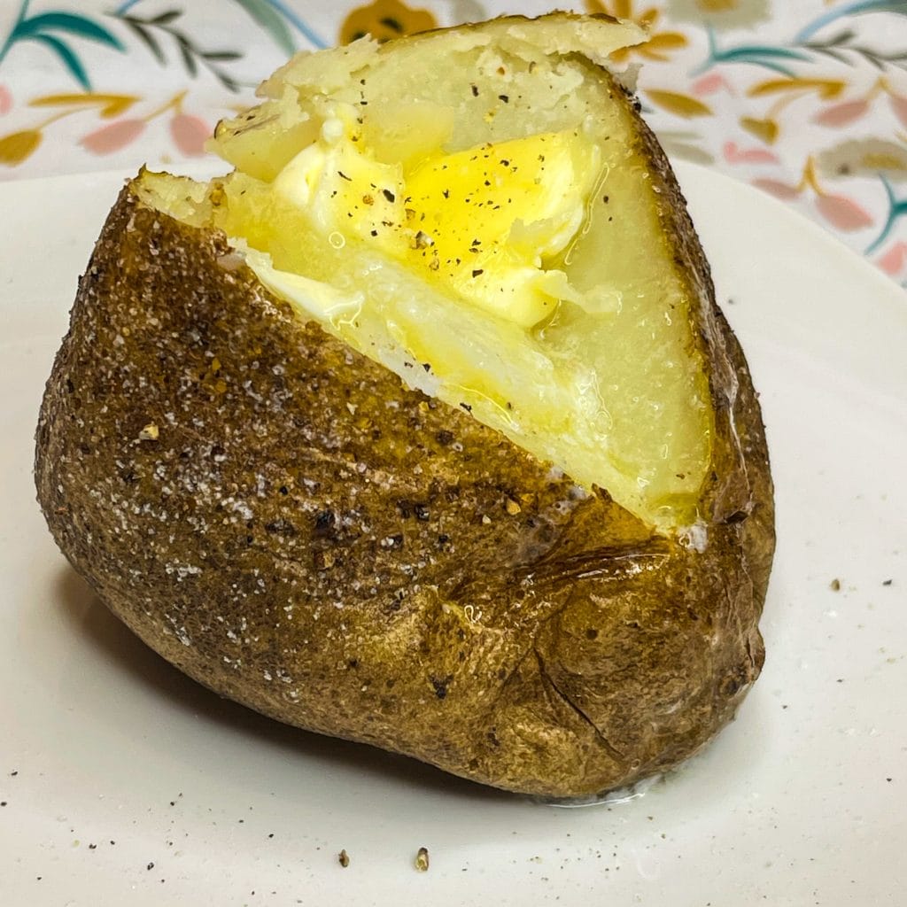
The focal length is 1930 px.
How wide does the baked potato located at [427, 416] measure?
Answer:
Around 79 millimeters.
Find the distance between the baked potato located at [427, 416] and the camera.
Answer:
Around 212 millimeters.
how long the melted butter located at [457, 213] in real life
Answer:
Around 35 millimeters.
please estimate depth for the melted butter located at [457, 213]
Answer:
Around 227 millimeters.
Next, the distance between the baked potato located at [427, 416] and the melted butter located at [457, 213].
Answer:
Around 28 millimeters.
